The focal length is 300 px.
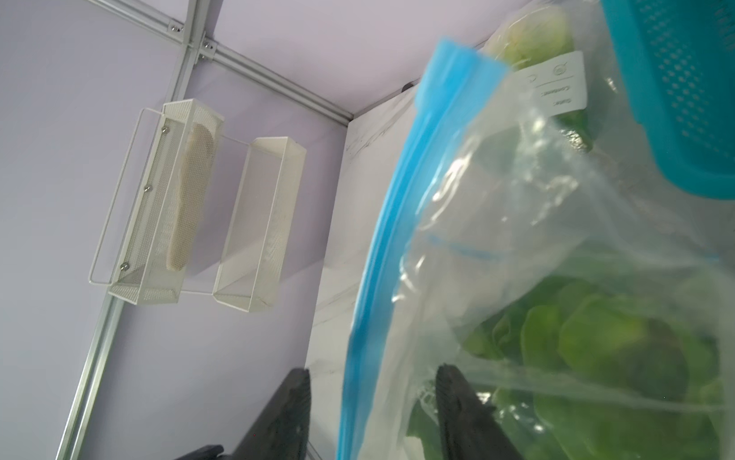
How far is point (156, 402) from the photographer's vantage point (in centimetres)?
62.5

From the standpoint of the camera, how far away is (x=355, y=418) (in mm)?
107

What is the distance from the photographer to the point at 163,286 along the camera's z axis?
510 millimetres

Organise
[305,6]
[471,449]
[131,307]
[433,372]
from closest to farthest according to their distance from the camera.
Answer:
[471,449], [433,372], [305,6], [131,307]

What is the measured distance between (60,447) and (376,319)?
74.6cm

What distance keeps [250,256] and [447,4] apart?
57.6 centimetres

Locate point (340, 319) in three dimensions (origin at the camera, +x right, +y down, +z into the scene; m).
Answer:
(-0.059, 0.178, 0.663)

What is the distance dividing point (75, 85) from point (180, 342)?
0.494 metres

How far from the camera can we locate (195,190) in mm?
533

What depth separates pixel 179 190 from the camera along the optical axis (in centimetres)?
50.5

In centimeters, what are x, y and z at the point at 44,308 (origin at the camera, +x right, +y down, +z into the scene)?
(-55.1, 12.4, 52.5)

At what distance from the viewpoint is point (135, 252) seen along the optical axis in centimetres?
57.3

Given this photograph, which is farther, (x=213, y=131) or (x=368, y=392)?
(x=213, y=131)

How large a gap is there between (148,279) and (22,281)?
22.6cm

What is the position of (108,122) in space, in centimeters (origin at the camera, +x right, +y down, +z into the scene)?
(-49.2, -19.2, 56.3)

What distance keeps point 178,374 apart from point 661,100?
0.822 metres

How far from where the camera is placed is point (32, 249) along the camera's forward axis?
0.515 metres

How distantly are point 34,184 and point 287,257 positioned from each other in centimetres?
46.7

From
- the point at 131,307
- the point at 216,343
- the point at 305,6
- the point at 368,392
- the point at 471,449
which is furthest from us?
the point at 216,343

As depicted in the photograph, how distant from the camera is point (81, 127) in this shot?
543 millimetres

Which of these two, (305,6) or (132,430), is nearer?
(305,6)

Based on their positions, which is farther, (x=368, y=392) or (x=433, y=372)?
(x=433, y=372)

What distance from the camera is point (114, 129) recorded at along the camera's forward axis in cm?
56.8
